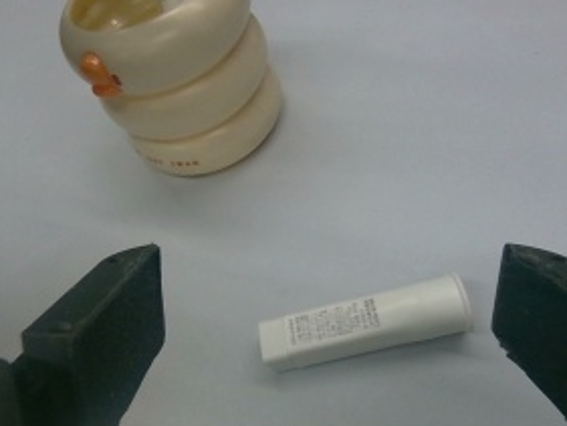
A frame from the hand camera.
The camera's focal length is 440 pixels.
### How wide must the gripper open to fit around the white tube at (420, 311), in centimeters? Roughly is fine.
About 2 centimeters.

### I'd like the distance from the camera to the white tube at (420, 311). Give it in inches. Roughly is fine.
About 7 inches.

